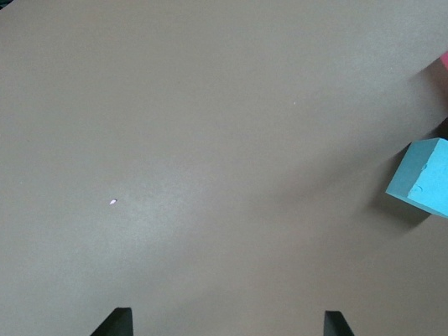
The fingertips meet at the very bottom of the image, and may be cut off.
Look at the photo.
Along the tool axis, the light blue block sits beyond the tool tip by 14.1 cm.
For a straight-on approach to the light blue block, shift the end effector 18.8 cm to the right and 7.5 cm up.
